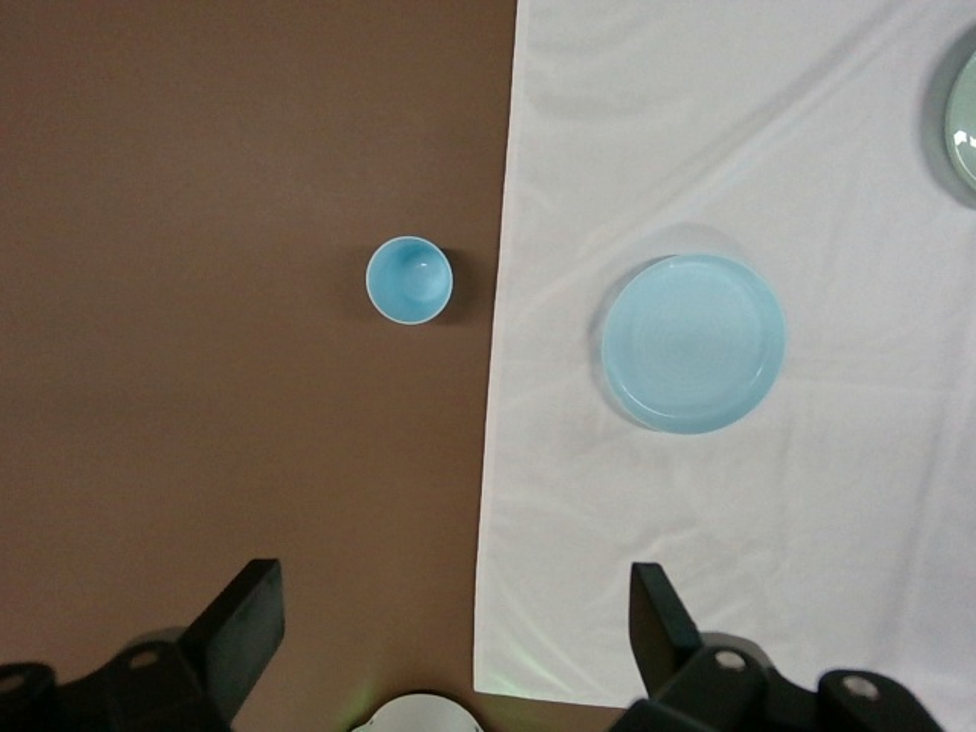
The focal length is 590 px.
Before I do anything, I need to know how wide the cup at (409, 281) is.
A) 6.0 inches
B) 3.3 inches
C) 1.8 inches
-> B
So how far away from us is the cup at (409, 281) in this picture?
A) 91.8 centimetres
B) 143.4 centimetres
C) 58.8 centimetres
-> C
